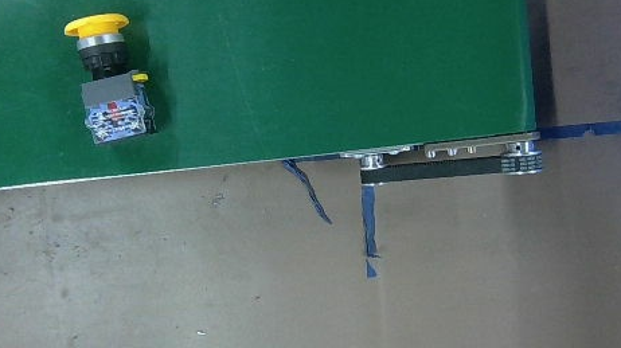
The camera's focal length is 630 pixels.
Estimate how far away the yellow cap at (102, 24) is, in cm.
38.8
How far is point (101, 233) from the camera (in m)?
0.491
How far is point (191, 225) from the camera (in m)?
0.492
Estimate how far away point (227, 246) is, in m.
0.494
